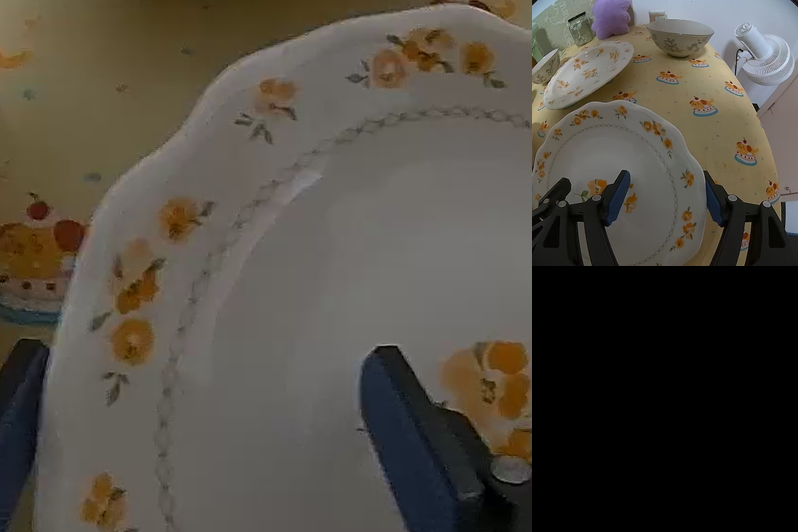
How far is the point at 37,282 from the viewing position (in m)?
0.138

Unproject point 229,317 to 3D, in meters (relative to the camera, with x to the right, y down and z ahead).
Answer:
(-0.008, 0.011, 0.127)

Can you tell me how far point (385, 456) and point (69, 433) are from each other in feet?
0.188

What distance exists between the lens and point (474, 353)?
0.460 feet

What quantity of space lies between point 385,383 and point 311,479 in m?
0.036

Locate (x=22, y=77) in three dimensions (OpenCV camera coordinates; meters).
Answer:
(-0.073, -0.056, 0.155)

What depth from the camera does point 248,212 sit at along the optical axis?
12.9 centimetres

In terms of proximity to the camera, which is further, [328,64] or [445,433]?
[328,64]

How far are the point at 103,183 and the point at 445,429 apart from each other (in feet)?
0.346

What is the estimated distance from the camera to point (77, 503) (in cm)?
9.4

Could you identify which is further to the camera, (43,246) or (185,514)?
(43,246)

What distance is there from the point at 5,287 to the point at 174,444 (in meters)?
0.060

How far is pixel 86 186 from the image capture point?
0.147m

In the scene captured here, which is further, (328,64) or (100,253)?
(328,64)

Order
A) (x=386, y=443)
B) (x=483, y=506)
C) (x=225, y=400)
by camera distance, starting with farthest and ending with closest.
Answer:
(x=225, y=400) > (x=386, y=443) > (x=483, y=506)

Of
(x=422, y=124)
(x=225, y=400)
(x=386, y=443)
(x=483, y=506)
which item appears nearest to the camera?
(x=483, y=506)

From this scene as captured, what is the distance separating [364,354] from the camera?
0.136m

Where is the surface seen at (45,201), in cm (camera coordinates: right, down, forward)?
(-5.8, -1.7, 14.5)

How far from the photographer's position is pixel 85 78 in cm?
15.8

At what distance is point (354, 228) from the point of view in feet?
0.462

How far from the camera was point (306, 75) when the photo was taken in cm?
12.9

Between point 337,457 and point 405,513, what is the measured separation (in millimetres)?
39

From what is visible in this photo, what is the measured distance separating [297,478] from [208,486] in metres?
0.021
